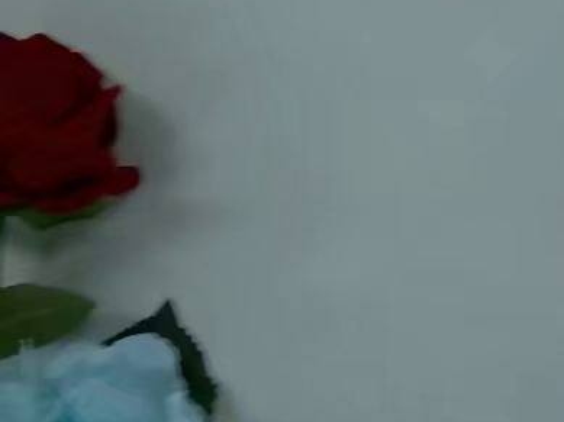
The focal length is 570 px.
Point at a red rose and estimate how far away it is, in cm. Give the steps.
Position in the image: (57, 126)
Opposite edges: (69, 50), (69, 212)
Apparent span = 212 - 50 = 162 px
Actual span: about 5.8 cm
Distance = focal length * actual span / apparent span = 570 * 5.8 / 162 = 20.4 cm
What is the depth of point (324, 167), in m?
0.228
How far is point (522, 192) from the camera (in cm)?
21.6
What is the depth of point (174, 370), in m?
0.227
